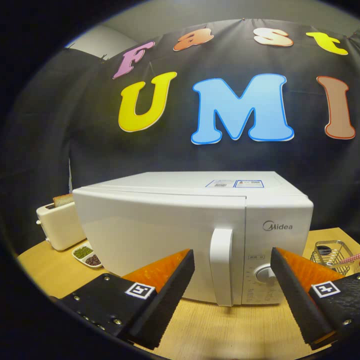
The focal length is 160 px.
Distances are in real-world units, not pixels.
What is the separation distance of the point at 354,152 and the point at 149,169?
30.53 inches

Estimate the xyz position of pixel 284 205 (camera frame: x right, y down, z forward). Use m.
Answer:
(0.095, 0.027, 0.126)

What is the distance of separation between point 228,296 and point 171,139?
567 millimetres

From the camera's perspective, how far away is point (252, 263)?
0.478ft

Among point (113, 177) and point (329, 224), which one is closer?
point (329, 224)

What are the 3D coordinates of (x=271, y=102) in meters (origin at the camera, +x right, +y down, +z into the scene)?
(0.275, -0.306, 0.424)

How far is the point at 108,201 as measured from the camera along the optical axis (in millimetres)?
206

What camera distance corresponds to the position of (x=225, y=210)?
0.148 metres

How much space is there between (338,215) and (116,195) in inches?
25.44

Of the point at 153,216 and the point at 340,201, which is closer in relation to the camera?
the point at 153,216

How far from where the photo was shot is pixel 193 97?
547mm

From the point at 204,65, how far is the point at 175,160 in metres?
0.480

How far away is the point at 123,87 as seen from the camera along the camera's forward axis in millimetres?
706

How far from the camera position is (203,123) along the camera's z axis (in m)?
0.538

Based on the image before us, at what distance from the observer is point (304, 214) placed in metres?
0.118

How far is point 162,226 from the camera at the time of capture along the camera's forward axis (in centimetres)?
17.7

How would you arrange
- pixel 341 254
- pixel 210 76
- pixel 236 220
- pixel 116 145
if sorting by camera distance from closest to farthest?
pixel 236 220
pixel 341 254
pixel 210 76
pixel 116 145
